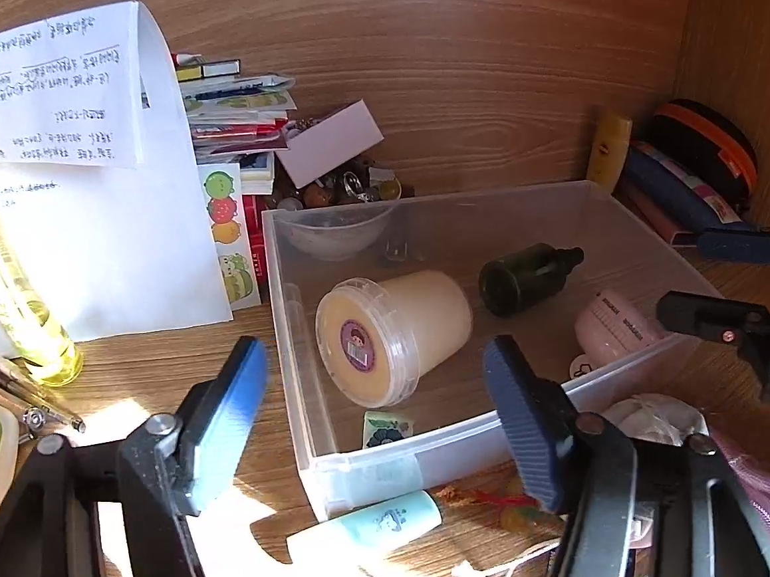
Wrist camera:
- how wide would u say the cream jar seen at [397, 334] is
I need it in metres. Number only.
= 0.087
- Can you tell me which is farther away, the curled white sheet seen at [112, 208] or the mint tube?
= curled white sheet
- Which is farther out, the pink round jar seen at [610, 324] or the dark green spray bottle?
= dark green spray bottle
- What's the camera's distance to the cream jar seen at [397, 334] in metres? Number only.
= 0.185
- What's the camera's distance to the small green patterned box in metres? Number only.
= 0.193
